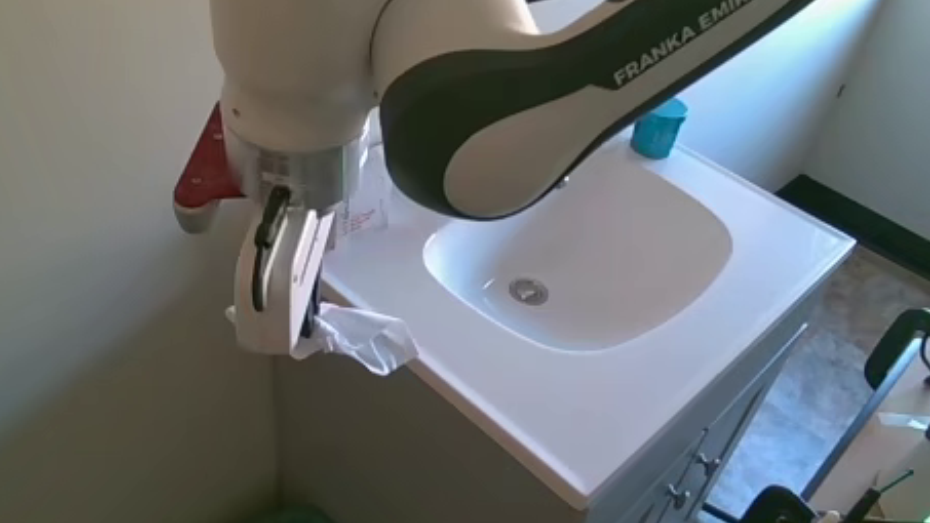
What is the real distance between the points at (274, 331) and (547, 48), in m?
0.247
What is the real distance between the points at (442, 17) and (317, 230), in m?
0.188
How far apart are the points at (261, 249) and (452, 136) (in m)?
0.147
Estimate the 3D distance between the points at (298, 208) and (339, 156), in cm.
4.6
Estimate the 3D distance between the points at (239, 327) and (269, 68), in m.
0.168
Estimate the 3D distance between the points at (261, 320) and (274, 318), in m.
0.008
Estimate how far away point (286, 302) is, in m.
0.495
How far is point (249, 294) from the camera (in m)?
0.493
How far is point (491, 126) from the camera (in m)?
0.384
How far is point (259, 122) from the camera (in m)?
0.463
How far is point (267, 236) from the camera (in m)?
0.469
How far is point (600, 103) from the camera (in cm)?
39.8
